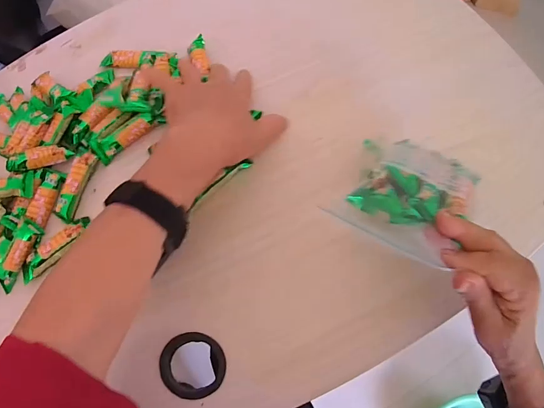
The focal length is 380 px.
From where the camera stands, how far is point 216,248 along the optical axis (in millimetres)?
349

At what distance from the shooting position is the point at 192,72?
0.399 m

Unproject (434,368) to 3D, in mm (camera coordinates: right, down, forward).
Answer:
(424, 382, 826)

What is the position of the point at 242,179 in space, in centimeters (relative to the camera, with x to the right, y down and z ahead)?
(-2.9, -2.4, 37.8)

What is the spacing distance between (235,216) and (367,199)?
0.413ft

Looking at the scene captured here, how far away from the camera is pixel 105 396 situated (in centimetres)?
19.6

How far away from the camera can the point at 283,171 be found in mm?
382

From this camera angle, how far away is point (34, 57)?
0.475 metres

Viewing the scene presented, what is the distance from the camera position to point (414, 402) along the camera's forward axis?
85.7 centimetres

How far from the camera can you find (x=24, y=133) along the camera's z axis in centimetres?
38.0

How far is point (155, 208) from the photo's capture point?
26.6 cm

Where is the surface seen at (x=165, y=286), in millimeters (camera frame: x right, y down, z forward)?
(-96, 76, 334)

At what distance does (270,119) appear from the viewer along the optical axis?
0.392m
